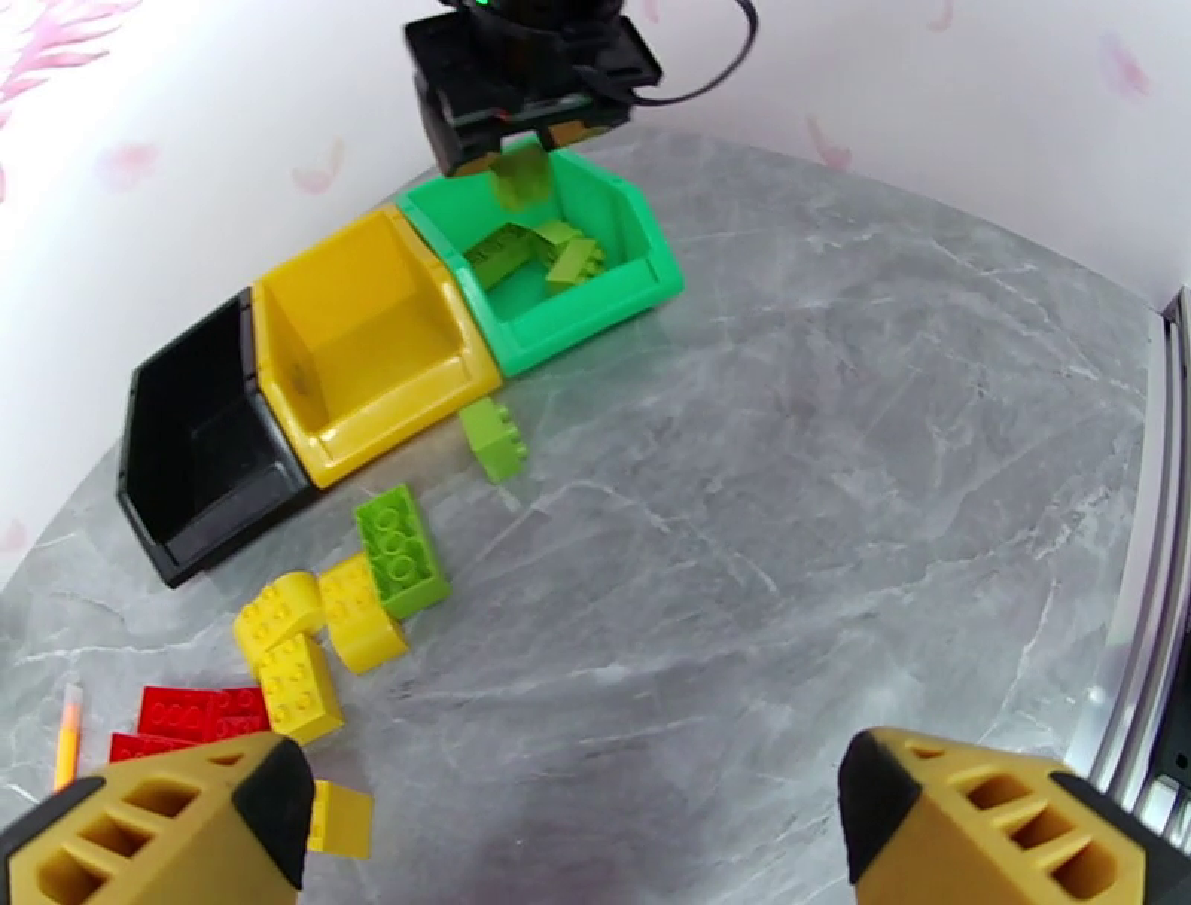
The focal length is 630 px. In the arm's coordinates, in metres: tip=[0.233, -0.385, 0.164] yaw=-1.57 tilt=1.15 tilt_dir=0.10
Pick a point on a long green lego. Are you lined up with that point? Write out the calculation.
Long green lego: at (407, 573)
Going straight down, the gripper lands at: (667, 833)
Offset right in the image ~ -0.114 m
Offset up in the image ~ 0.119 m
Image right, in the arm's axes = (cos(yaw), sin(yaw)) = (cos(-1.57), sin(-1.57)) = (0.001, -1.000)
Image up, in the arm's axes = (-sin(yaw), cos(yaw)) = (1.000, 0.001)
Move = offset right * image right + offset up * image up = -0.114 * (0.001, -1.000) + 0.119 * (1.000, 0.001) = (0.119, 0.114) m
New position = tip + move = (0.233, -0.385) + (0.119, 0.114) = (0.352, -0.271) m
Length of the move = sqrt(0.119**2 + 0.114**2) = 0.165 m
Lined up (within 0.02 m)? 0.165 >= 0.02, so no
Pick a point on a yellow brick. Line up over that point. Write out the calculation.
Yellow brick: at (341, 817)
Going straight down, the gripper lands at: (667, 833)
Offset right in the image ~ -0.131 m
Offset up in the image ~ 0.000 m
Image right, in the arm's axes = (cos(yaw), sin(yaw)) = (cos(-1.57), sin(-1.57)) = (0.001, -1.000)
Image up, in the arm's axes = (-sin(yaw), cos(yaw)) = (1.000, 0.001)
Move = offset right * image right + offset up * image up = -0.131 * (0.001, -1.000) + 0.000 * (1.000, 0.001) = (0.000, 0.131) m
New position = tip + move = (0.233, -0.385) + (0.000, 0.131) = (0.233, -0.254) m
Length of the move = sqrt(0.000**2 + 0.131**2) = 0.131 m
Lined up before moving (within 0.02 m)? 0.131 >= 0.02, so no
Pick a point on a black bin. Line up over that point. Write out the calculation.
Black bin: at (213, 475)
Going straight down, the gripper lands at: (667, 833)
Offset right in the image ~ -0.304 m
Offset up in the image ~ 0.220 m
Image right, in the arm's axes = (cos(yaw), sin(yaw)) = (cos(-1.57), sin(-1.57)) = (0.001, -1.000)
Image up, in the arm's axes = (-sin(yaw), cos(yaw)) = (1.000, 0.001)
Move = offset right * image right + offset up * image up = -0.304 * (0.001, -1.000) + 0.220 * (1.000, 0.001) = (0.220, 0.304) m
New position = tip + move = (0.233, -0.385) + (0.220, 0.304) = (0.453, -0.081) m
Length of the move = sqrt(0.220**2 + 0.304**2) = 0.375 m
Lined up before moving (within 0.02 m)? 0.375 >= 0.02, so no
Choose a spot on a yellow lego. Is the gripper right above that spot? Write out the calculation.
Yellow lego: at (365, 639)
Going straight down, the gripper lands at: (667, 833)
Offset right in the image ~ -0.135 m
Offset up in the image ~ 0.088 m
Image right, in the arm's axes = (cos(yaw), sin(yaw)) = (cos(-1.57), sin(-1.57)) = (0.001, -1.000)
Image up, in the arm's axes = (-sin(yaw), cos(yaw)) = (1.000, 0.001)
Move = offset right * image right + offset up * image up = -0.135 * (0.001, -1.000) + 0.088 * (1.000, 0.001) = (0.088, 0.135) m
New position = tip + move = (0.233, -0.385) + (0.088, 0.135) = (0.321, -0.250) m
Length of the move = sqrt(0.088**2 + 0.135**2) = 0.161 m
Lined up (within 0.02 m)? 0.161 >= 0.02, so no
